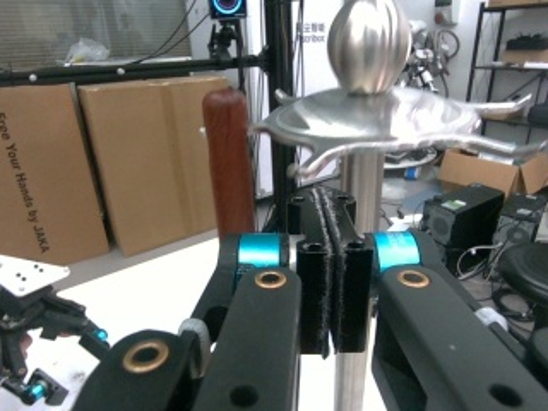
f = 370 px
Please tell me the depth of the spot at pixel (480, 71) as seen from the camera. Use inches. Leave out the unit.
122.2
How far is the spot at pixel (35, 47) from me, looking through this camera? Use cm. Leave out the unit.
248.4
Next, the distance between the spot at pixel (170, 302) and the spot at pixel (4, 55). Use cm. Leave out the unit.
259.1
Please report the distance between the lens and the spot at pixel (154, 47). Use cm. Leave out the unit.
291.3
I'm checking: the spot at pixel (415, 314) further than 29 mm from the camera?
Yes
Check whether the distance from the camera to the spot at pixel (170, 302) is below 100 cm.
Yes
